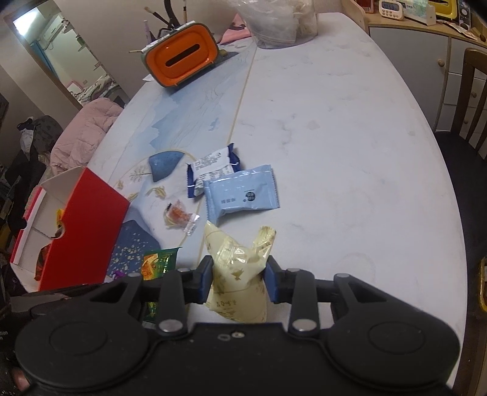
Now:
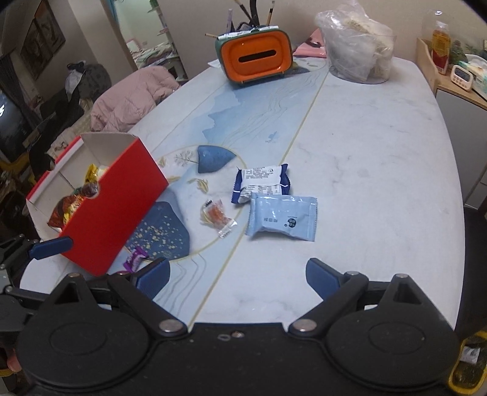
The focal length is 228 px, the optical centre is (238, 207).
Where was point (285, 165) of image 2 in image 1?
[231, 144]
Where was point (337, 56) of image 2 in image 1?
[259, 29]
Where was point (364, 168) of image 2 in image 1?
[312, 121]
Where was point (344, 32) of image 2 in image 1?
[258, 3]
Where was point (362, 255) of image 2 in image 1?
[335, 204]
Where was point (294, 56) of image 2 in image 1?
[222, 44]
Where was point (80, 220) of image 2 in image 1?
[54, 262]
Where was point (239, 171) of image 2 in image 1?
[189, 165]
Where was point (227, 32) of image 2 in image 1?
[149, 43]
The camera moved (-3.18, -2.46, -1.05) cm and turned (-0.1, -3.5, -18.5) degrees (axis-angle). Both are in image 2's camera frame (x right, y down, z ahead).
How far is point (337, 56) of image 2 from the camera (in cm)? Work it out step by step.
Match in image 1: (259, 29)
Lens distortion: too large to triangulate
Estimated depth ≈ 45.1 cm
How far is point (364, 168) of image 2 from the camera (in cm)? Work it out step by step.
Match in image 1: (312, 121)
Lens distortion: too large to triangulate
Estimated depth ≈ 30.5 cm
